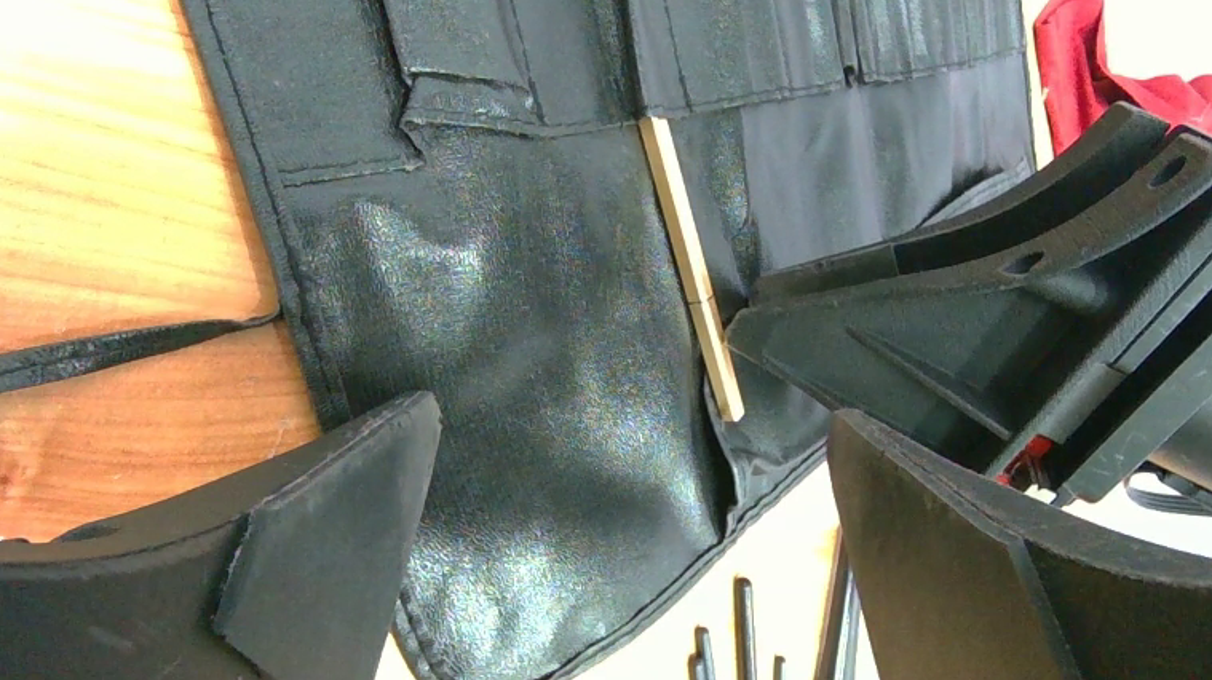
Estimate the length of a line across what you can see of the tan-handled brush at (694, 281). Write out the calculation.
Actual size ≈ 9.4 cm
Edge pixels: (651, 117), (732, 420)
Size in pixels = √((732 - 651)² + (420 - 117)²) = 314 px
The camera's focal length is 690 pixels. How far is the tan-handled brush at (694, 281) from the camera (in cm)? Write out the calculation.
Depth = focal length × actual size / size in pixels = 690 × 9.4 / 314 = 20.7 cm
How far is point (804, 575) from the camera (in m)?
0.264
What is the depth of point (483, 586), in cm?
16.2
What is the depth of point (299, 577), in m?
0.090
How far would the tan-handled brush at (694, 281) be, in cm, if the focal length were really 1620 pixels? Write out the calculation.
Depth = focal length × actual size / size in pixels = 1620 × 9.4 / 314 = 48.5 cm
